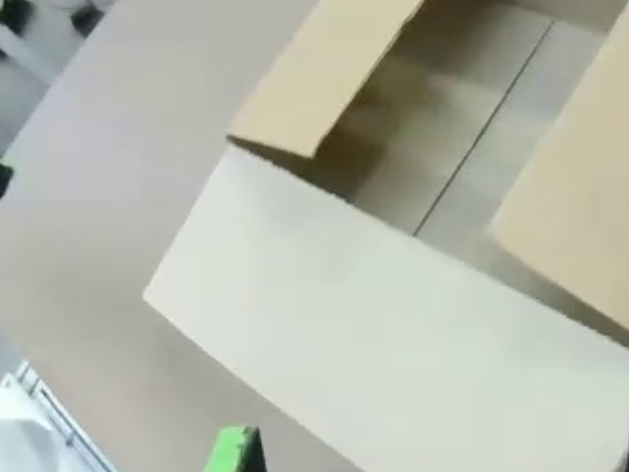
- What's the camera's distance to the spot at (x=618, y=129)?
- about 33.5 centimetres
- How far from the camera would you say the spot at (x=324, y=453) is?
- about 48.5 centimetres
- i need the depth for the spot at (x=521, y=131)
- about 50.4 centimetres
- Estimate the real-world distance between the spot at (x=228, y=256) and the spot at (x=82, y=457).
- about 44.6 centimetres
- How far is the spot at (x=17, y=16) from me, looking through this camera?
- about 263.4 centimetres
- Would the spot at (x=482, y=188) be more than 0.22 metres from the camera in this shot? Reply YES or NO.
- YES
